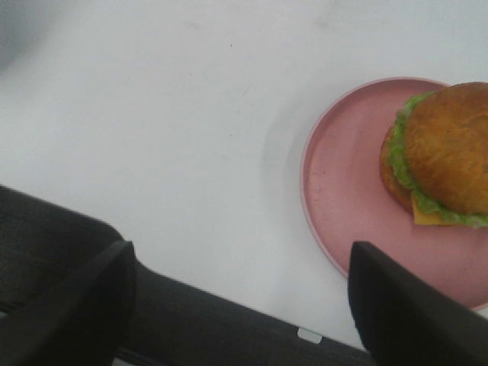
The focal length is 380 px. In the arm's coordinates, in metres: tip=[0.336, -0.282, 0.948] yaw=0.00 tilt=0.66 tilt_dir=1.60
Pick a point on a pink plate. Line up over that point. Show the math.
Pink plate: at (348, 203)
Going straight down, the gripper lands at: (243, 276)
Error right in the picture ≈ 0.091 m
Error up in the picture ≈ 0.062 m
Picture right, in the arm's axes = (cos(yaw), sin(yaw)) = (cos(0.00), sin(0.00)) = (1.000, 0.000)
Picture up, in the arm's axes = (-sin(yaw), cos(yaw)) = (0.000, 1.000)
Move = error right · picture right + error up · picture up = 0.091 · (1.000, 0.000) + 0.062 · (0.000, 1.000) = (0.091, 0.062) m
New position = tip + move = (0.336, -0.282) + (0.091, 0.062) = (0.427, -0.220) m
Length of the move = √(0.091² + 0.062²) = 0.110 m
Lined up before the move (within 0.02 m)? 0.110 ≥ 0.02, so no
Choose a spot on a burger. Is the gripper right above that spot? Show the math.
Burger: at (435, 149)
Going straight down, the gripper lands at: (243, 276)
Error right in the picture ≈ 0.132 m
Error up in the picture ≈ 0.084 m
Picture right, in the arm's axes = (cos(yaw), sin(yaw)) = (cos(0.00), sin(0.00)) = (1.000, 0.000)
Picture up, in the arm's axes = (-sin(yaw), cos(yaw)) = (0.000, 1.000)
Move = error right · picture right + error up · picture up = 0.132 · (1.000, 0.000) + 0.084 · (0.000, 1.000) = (0.132, 0.084) m
New position = tip + move = (0.336, -0.282) + (0.132, 0.084) = (0.468, -0.198) m
Length of the move = √(0.132² + 0.084²) = 0.156 m
Lined up (within 0.02 m)? 0.156 ≥ 0.02, so no
